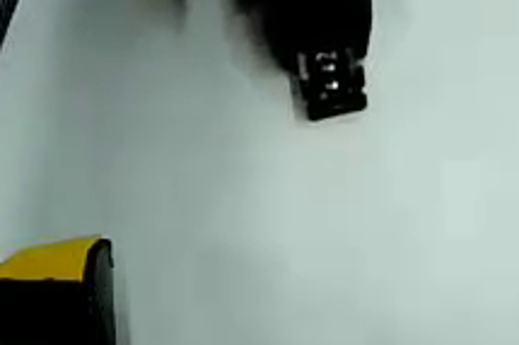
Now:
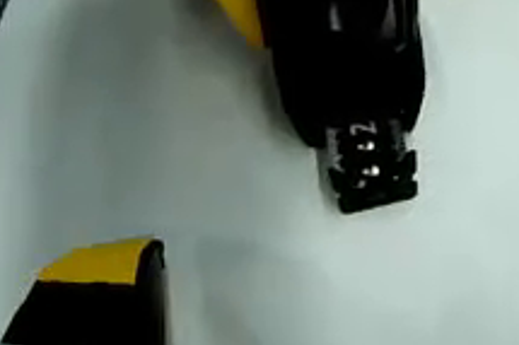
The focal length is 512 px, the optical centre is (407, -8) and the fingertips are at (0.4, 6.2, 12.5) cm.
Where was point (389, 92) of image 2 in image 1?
[344, 21]
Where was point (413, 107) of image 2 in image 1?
[366, 45]
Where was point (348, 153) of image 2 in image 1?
[314, 72]
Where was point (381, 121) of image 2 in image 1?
[340, 50]
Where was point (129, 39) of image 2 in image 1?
[134, 13]
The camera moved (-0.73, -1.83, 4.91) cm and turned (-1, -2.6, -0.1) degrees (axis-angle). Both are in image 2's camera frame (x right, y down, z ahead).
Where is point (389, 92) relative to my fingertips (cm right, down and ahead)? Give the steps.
In image 1: (344, 21)
Lens distortion: small
Without the rotation = (344, 21) rotated by (1, 2.6, 0.1) degrees = (367, 12)
Parallax in y = 12 − 92 = -80 px
Pixels from centre = 12 − (-8) = 20 px
Depth = (focal length × move down − pixels from centre × move ahead) ÷ parallax = (512 × (-1.83) − 20 × 4.91) ÷ (-80) = (-936.96 − 98.2) ÷ (-80) = -1035.16 ÷ (-80) = 12.9 cm
Right of the camera = (x − centre x) × depth ÷ focal length = (389 − 407) × 12.9 ÷ 512 = -0.5 cm
Down from the camera = (y − centre y) × depth ÷ focal length = (92 − (-8)) × 12.9 ÷ 512 = 2.5 cm
From the fingertips = (right, down, depth) − fingertips = (-0.5, 2.5, 12.9) − (0.4, 6.2, 12.5) = (-0.9, -3.7, 0.4) cm
If I closed now, would that point be between the fingertips? no
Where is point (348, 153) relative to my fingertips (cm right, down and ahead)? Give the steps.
In image 1: (314, 72)
Lens distortion: small
Without the rotation = (314, 72) rotated by (1, 2.6, 0.1) degrees = (338, 62)
Parallax in y = 62 − 153 = -91 px
Pixels from centre = 62 − (-8) = 70 px
Depth = (focal length × move down − pixels from centre × move ahead) ÷ parallax = (512 × (-1.83) − 70 × 4.91) ÷ (-91) = (-936.96 − 343.7) ÷ (-91) = -1280.66 ÷ (-91) = 14.1 cm
Right of the camera ≈ -1.7 cm
Down from the camera ≈ 4.6 cm
From the fingertips = (right, down, depth) − fingertips = (-1.7, 4.6, 14.1) − (0.4, 6.2, 12.5) = (-2.1, -1.6, 1.6) cm
If I closed now, would that point be between the fingertips? no
